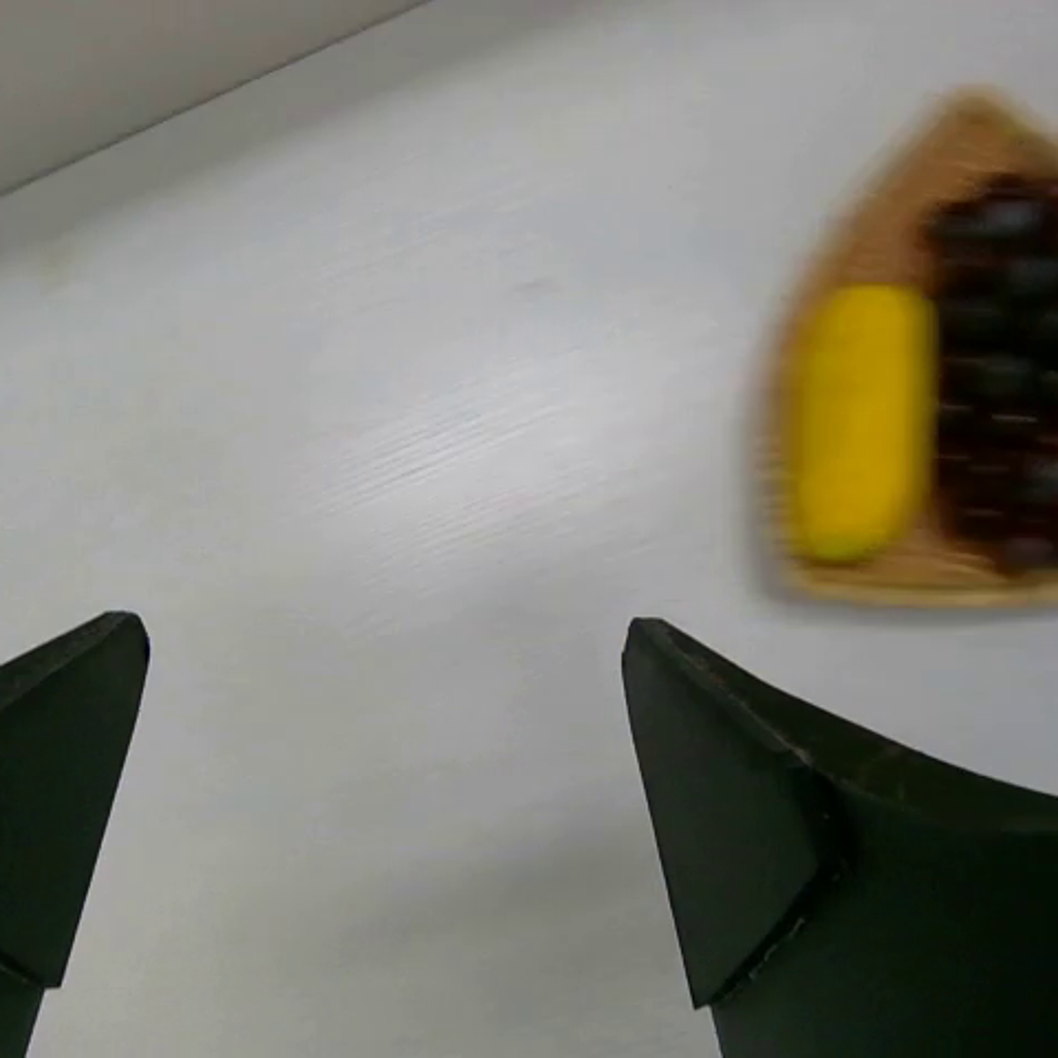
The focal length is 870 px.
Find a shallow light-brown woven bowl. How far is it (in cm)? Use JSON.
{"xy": [979, 137], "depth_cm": 37.1}
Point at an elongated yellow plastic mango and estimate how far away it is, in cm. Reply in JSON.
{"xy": [865, 380], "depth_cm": 35.3}
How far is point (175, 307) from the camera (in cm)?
45.6
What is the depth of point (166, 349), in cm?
45.5
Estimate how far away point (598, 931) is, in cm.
40.2
